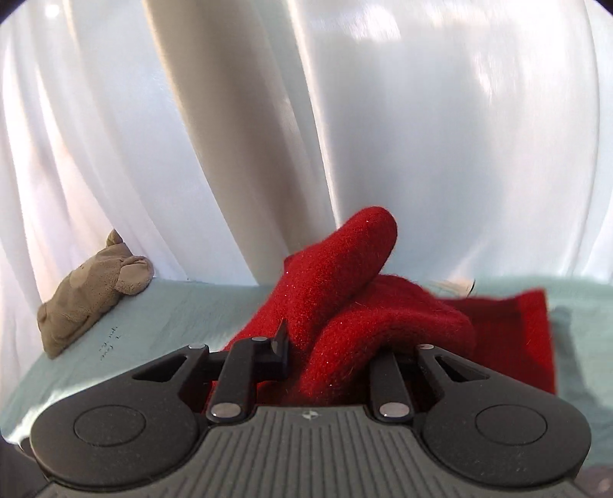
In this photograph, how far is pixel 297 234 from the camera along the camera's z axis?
0.38 m

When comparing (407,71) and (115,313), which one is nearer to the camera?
(407,71)

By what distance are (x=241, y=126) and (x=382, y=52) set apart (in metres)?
0.17

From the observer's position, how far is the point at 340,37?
20.0 centimetres

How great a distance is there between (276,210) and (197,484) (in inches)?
13.43

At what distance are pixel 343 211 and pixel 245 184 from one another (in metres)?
0.12

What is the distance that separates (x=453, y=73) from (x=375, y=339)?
247 mm

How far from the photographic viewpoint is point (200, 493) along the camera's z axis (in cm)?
3.3

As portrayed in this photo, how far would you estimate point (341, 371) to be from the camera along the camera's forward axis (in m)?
0.08

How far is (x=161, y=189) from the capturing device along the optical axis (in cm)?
39.5

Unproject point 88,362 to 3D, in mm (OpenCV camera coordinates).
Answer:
(-396, 185, 374)

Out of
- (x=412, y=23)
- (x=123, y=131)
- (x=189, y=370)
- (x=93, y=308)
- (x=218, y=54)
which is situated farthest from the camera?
(x=93, y=308)

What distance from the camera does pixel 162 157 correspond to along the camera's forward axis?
350 mm

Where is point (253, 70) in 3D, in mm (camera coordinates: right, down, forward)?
(-60, -198, 249)

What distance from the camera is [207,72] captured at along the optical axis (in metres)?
0.25

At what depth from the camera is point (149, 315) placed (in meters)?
0.44

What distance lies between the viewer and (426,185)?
0.918 ft

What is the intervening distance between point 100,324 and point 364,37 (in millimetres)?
641

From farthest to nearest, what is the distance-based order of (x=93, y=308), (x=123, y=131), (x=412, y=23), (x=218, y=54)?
(x=93, y=308)
(x=123, y=131)
(x=218, y=54)
(x=412, y=23)

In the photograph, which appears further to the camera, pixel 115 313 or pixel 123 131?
pixel 115 313

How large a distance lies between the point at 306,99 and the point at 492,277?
1.011ft

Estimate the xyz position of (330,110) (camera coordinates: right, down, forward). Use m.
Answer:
(0.019, -0.143, 0.250)

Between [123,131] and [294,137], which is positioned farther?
[123,131]
